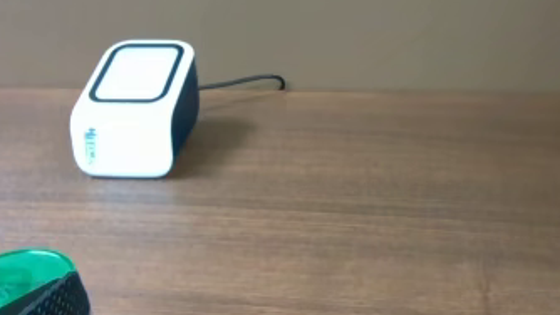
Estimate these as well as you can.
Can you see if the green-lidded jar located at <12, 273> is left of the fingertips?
yep
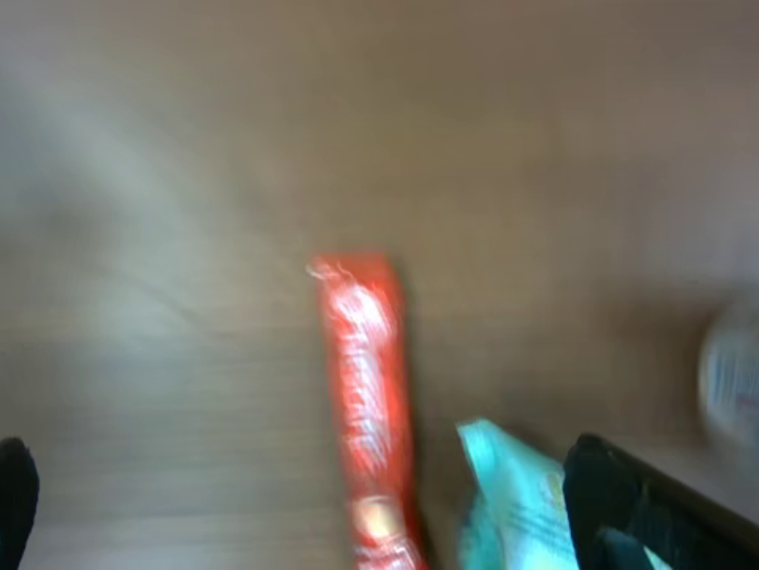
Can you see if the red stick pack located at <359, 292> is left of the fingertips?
nope
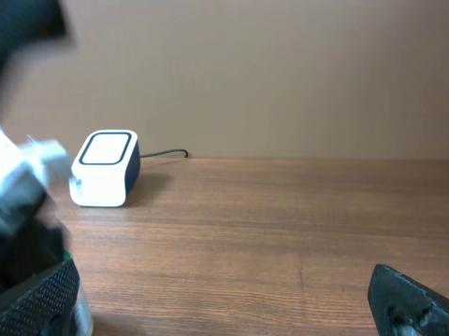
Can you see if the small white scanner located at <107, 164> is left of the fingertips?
yep
